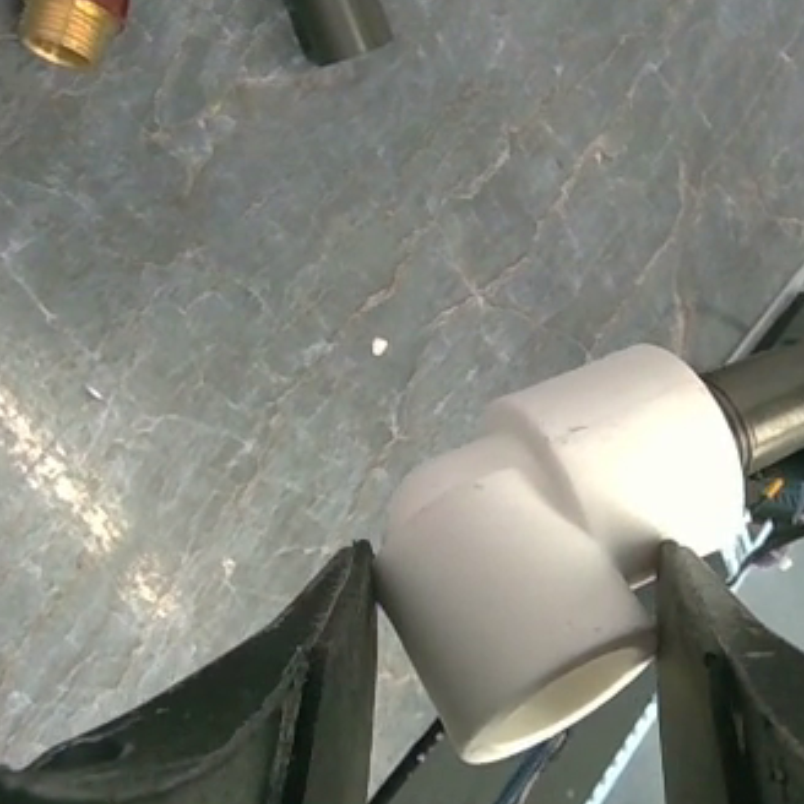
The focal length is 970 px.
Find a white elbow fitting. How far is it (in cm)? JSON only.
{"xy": [523, 538], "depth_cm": 14.2}
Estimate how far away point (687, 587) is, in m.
0.12
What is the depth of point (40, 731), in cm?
28.1
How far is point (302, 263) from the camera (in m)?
0.33
